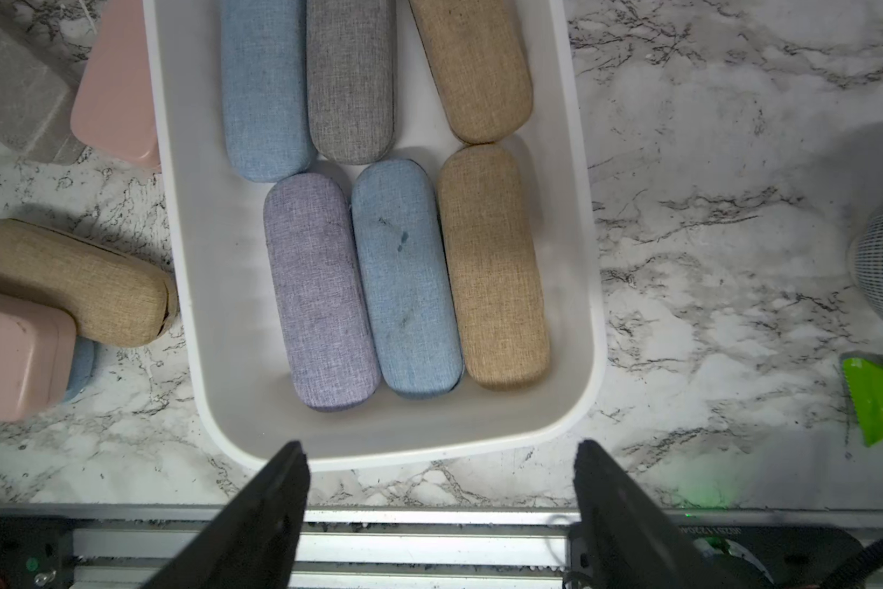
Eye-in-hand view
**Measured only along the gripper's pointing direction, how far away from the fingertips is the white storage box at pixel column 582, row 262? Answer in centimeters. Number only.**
12.8

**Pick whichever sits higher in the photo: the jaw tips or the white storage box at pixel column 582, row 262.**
the white storage box at pixel column 582, row 262

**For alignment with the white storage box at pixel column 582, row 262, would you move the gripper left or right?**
right

